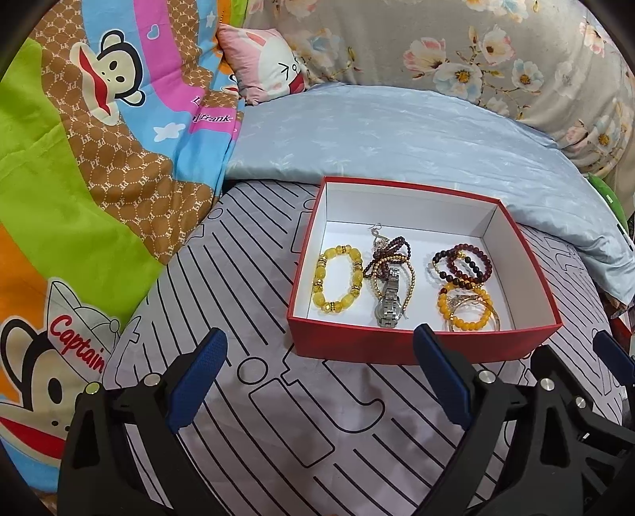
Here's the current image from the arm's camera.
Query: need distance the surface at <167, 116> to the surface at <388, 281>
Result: Around 48.8 cm.
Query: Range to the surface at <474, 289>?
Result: It's about 22.2 cm away.
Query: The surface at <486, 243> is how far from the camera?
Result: Roughly 27.3 cm from the viewpoint.
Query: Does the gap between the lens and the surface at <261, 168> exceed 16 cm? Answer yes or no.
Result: Yes
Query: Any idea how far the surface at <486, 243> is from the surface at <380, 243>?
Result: About 15.6 cm, straight-line.
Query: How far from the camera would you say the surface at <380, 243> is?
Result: Depth: 27.5 cm.
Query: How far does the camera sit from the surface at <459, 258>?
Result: Depth: 26.0 cm.
